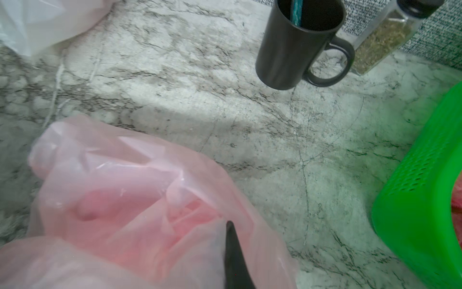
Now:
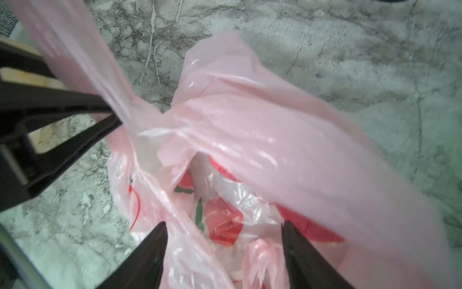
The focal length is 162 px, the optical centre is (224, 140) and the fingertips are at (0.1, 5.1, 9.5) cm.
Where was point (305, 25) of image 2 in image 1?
[220, 99]
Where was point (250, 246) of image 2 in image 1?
out of view
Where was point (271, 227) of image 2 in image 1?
out of view
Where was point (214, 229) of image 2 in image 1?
out of view
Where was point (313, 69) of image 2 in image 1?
[227, 139]
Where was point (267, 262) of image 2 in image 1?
out of view
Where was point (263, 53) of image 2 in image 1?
[184, 122]
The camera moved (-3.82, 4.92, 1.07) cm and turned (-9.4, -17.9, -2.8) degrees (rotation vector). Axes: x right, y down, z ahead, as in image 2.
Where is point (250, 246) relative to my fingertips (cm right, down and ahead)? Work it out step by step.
In image 1: out of view, so can't triangulate
Depth ≈ 17.7 cm
Right of the camera ≈ 2.8 cm
Down from the camera ≈ 10.9 cm
From the fingertips = (right, down, depth) - fingertips = (2.8, 10.9, 17.7) - (0.1, 5.1, 9.5) = (2.7, 5.8, 8.2) cm
Is that point where the fingertips would close? no
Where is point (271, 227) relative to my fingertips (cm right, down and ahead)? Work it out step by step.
In image 1: out of view, so can't triangulate
Depth ≈ 18.1 cm
Right of the camera ≈ 5.2 cm
Down from the camera ≈ 9.1 cm
From the fingertips = (right, down, depth) - fingertips = (5.2, 9.1, 18.1) - (0.1, 5.1, 9.5) = (5.1, 4.0, 8.6) cm
Is that point where the fingertips would close? no
